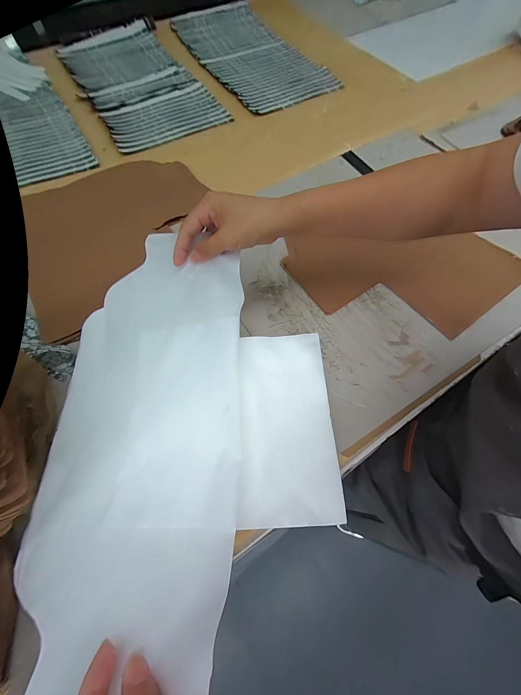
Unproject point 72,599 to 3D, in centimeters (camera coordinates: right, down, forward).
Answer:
(-14.1, 18.9, 19.7)

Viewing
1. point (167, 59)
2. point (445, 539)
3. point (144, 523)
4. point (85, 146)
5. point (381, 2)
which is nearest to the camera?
point (144, 523)

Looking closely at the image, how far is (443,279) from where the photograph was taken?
1.325 feet

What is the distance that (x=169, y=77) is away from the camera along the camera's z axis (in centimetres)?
64.8

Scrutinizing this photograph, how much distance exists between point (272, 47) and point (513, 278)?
0.789 metres

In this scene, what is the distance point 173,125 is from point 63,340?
0.529m

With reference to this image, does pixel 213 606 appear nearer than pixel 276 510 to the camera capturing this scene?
Yes

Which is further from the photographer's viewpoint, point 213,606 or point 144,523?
point 144,523

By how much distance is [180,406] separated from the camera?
0.965 ft

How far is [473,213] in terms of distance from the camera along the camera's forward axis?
10.48 inches

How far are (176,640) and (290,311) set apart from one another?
34.4 centimetres

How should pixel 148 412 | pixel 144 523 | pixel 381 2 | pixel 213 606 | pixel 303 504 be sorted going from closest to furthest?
pixel 213 606 < pixel 144 523 < pixel 303 504 < pixel 148 412 < pixel 381 2

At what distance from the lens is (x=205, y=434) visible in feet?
0.931

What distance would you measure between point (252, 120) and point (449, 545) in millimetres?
825

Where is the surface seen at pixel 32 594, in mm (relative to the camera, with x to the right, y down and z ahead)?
(-178, 193, 204)

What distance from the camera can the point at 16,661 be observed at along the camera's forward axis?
234mm

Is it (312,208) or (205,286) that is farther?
(205,286)

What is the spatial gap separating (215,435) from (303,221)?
9.89 inches

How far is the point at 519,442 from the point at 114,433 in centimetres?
35.8

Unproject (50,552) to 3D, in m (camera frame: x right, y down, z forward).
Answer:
(-0.179, 0.175, 0.224)

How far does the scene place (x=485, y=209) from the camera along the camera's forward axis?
0.851ft

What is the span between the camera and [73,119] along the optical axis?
565 mm

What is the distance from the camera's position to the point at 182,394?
300mm
